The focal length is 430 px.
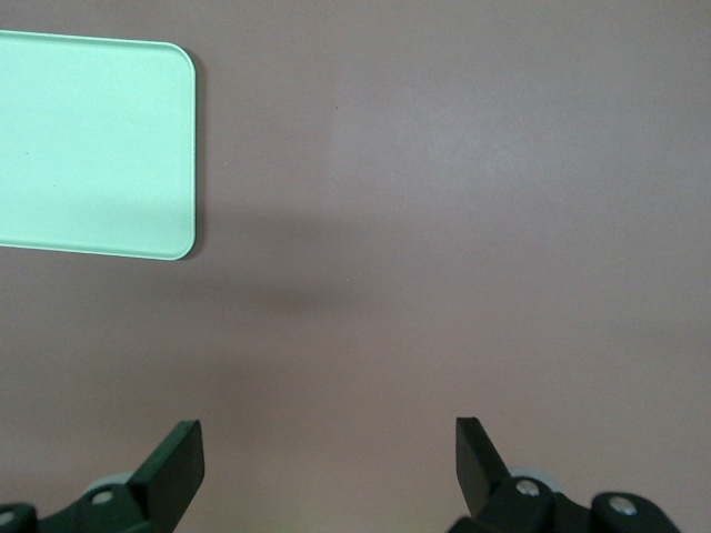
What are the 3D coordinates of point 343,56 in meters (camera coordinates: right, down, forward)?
(-0.017, -0.254, 0.512)

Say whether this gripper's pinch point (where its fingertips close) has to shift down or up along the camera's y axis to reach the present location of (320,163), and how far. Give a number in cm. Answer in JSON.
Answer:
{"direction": "up", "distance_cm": 19.1}

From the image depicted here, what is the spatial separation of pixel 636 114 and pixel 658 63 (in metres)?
0.06

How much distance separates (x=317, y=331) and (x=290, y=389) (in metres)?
0.10

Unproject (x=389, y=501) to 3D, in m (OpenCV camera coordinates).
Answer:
(0.046, 0.344, 0.631)

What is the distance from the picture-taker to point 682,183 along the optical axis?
1.708 ft

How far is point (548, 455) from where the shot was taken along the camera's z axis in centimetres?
60.3

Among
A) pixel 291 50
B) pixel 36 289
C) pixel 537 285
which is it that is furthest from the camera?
pixel 36 289

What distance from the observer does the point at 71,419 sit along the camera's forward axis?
2.072 ft

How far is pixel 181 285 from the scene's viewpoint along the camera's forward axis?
0.58 m

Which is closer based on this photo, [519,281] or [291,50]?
[291,50]

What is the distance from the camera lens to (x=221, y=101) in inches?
20.86

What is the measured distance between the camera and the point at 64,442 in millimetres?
640

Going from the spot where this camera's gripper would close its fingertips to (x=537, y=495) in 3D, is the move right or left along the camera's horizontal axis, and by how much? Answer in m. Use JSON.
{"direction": "right", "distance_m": 0.053}

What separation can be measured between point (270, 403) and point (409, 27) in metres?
0.52

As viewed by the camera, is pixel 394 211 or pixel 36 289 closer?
pixel 394 211

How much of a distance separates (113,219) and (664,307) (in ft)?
2.39

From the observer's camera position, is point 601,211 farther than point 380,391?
No

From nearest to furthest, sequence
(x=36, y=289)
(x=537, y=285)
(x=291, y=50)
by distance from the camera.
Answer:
(x=291, y=50), (x=537, y=285), (x=36, y=289)

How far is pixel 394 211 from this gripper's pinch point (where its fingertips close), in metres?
0.41

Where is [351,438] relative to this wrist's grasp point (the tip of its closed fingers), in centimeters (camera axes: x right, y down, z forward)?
(0.1, 18.3, 45.0)

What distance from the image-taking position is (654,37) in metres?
0.49

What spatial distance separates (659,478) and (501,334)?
0.32 meters

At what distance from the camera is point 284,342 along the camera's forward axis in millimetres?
589

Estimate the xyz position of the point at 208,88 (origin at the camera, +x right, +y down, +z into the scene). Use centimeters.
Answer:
(-18.5, -22.2, 52.7)

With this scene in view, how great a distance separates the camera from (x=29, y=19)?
20.50 inches

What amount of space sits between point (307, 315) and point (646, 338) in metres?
0.45
